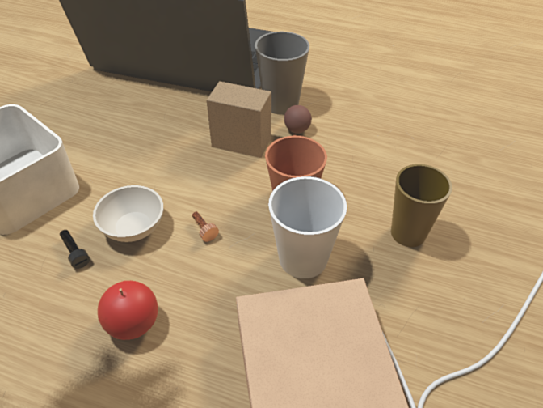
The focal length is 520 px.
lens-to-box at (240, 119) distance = 728 mm
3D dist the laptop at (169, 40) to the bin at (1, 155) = 299 mm
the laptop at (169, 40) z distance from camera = 805 mm
